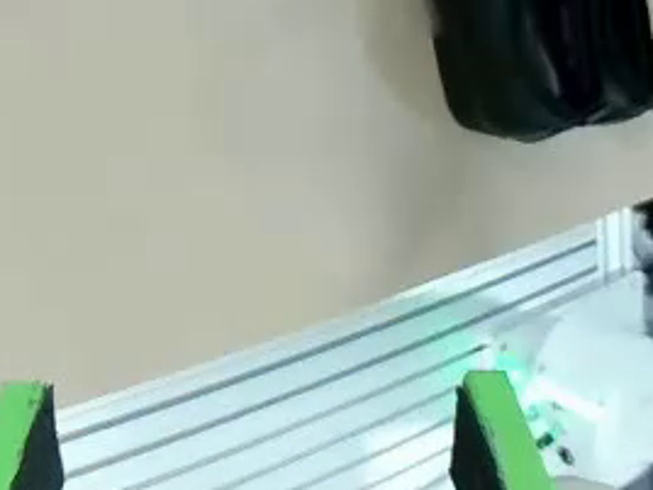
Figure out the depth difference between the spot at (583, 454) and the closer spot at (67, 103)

Approximately 0.399 metres.

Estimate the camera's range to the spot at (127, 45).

Approximately 0.449 metres.

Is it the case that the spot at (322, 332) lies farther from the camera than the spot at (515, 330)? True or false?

False.

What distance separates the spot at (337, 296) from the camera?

Approximately 0.556 metres.

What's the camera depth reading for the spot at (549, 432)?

Approximately 0.853 metres.

